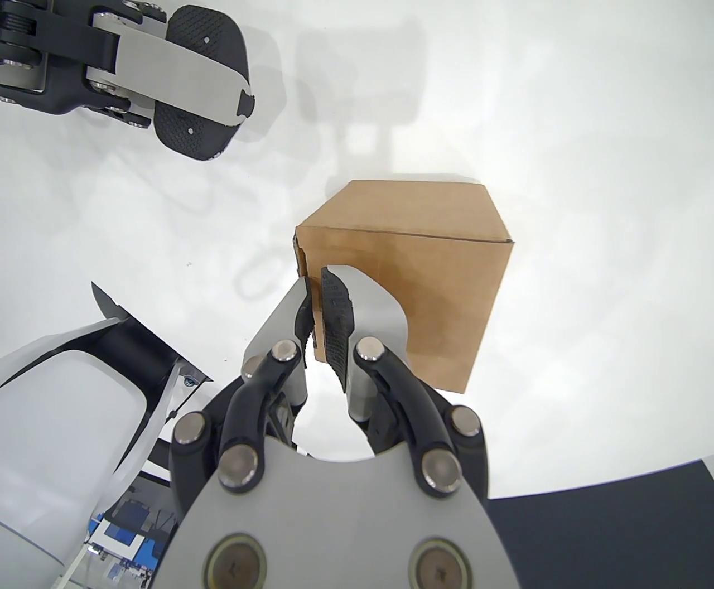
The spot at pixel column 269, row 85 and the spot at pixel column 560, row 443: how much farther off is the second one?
115 mm
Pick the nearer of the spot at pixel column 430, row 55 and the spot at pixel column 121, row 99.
The spot at pixel column 121, row 99
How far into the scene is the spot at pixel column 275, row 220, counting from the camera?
204 mm
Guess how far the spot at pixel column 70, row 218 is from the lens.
247 mm
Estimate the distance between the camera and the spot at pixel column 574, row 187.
146 mm
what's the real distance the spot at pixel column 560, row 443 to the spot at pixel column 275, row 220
368 mm
